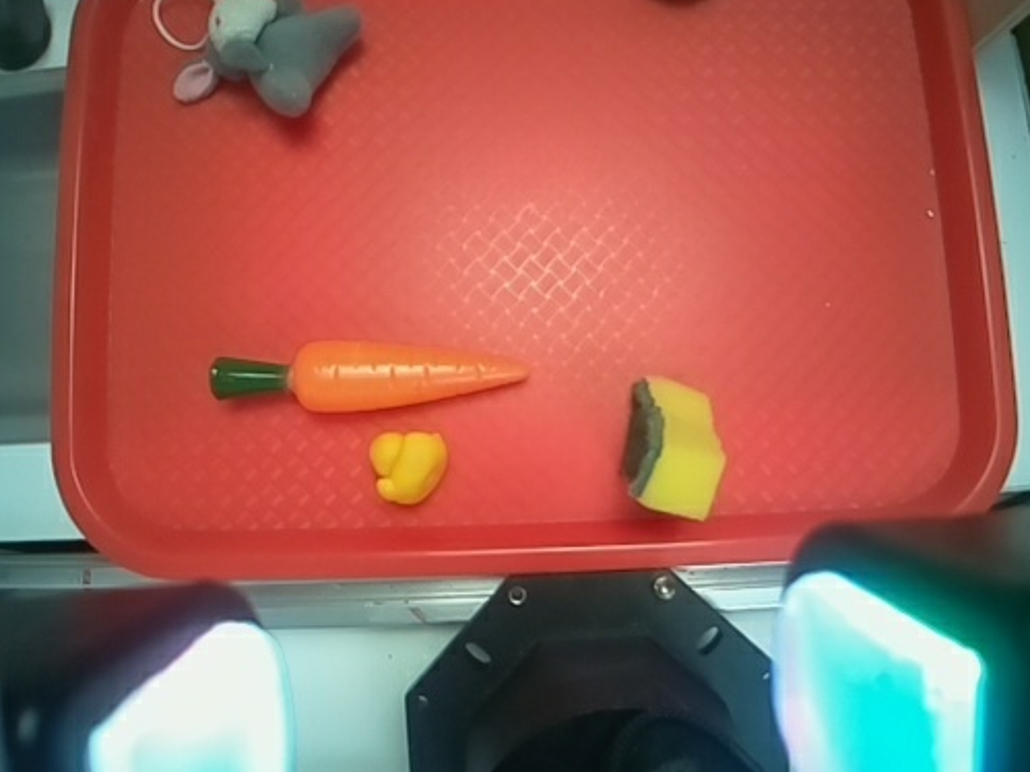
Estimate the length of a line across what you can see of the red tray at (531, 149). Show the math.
Actual span ≈ 41.2 cm
Edges: (58, 251), (994, 214)
Span in the image = √((994 − 58)² + (251 − 214)²) = 937 px
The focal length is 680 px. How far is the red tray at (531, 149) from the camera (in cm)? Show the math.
Depth = focal length × actual span / span in the image = 680 × 41.2 / 937 = 29.9 cm
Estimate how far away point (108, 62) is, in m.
0.30
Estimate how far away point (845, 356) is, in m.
0.30
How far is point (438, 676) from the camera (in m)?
0.27
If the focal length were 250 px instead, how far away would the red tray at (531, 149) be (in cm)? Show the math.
Depth = focal length × actual span / span in the image = 250 × 41.2 / 937 = 11.0 cm
